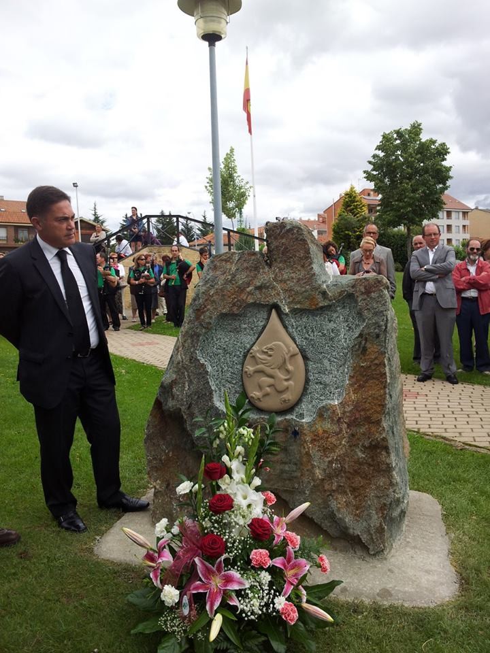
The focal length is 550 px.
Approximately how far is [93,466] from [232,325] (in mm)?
1490

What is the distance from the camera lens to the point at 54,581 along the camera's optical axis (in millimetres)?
3211

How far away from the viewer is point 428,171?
39.8 m

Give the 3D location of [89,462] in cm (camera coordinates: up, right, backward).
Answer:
(-128, -146, -520)

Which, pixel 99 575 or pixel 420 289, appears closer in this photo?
pixel 99 575

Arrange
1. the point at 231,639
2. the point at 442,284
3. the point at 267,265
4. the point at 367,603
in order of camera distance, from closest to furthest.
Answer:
the point at 231,639
the point at 367,603
the point at 267,265
the point at 442,284

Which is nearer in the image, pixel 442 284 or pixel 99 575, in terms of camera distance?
pixel 99 575

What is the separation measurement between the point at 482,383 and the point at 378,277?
5470 millimetres

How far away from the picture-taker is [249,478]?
104 inches

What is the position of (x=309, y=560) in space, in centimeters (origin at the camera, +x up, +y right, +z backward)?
(-117, 32, -277)

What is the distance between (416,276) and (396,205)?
3440cm

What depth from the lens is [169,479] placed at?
12.2 ft

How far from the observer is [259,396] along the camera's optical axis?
136 inches

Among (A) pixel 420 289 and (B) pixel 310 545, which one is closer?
(B) pixel 310 545

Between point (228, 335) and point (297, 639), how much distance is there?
1.77m

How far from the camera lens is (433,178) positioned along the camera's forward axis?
40.2 meters

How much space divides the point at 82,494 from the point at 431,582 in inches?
108

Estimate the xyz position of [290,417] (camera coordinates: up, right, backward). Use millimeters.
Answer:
(-558, 282, -3389)

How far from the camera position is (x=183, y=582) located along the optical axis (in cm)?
255

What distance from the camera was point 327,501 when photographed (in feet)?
11.0

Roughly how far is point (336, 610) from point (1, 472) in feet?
11.0

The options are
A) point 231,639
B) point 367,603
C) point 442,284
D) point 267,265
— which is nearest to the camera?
point 231,639

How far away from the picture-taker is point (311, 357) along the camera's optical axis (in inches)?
134
